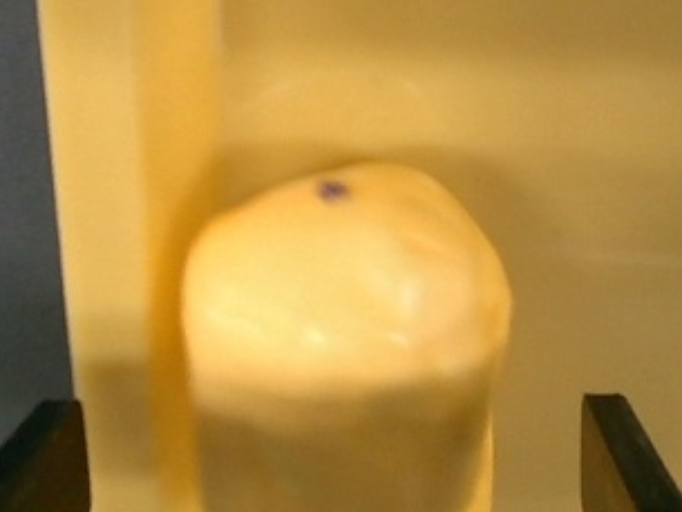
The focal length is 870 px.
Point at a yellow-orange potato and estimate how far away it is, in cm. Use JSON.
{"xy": [347, 354], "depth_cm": 14.0}
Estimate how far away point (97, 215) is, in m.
0.150
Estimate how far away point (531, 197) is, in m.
0.181
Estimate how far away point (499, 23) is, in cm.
16.6
